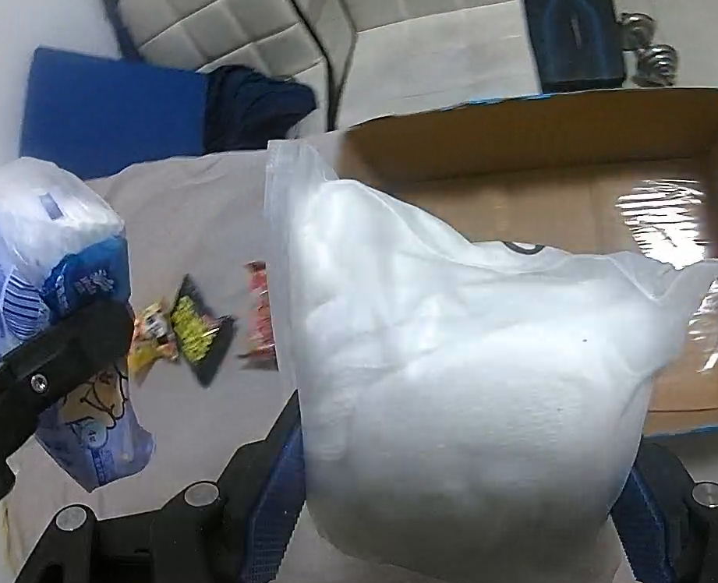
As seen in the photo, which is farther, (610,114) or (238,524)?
(610,114)

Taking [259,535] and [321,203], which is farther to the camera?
[321,203]

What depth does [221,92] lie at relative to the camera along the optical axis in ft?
3.245

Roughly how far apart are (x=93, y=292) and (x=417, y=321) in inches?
3.70

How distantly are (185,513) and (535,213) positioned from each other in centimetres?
40.4

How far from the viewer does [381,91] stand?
93.5 cm

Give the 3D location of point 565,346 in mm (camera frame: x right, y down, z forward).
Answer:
(37, 10, 81)

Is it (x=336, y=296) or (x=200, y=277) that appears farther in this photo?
(x=200, y=277)

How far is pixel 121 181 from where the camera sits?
684 mm

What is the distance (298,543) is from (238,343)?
216 mm

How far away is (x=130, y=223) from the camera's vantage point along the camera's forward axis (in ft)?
2.114

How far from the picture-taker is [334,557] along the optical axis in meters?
0.401

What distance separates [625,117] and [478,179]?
15.7 centimetres

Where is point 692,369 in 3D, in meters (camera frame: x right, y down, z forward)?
(0.269, 0.068, 0.322)

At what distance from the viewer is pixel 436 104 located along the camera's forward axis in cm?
87.5

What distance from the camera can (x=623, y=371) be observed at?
0.076 m

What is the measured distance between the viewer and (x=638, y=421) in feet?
0.248
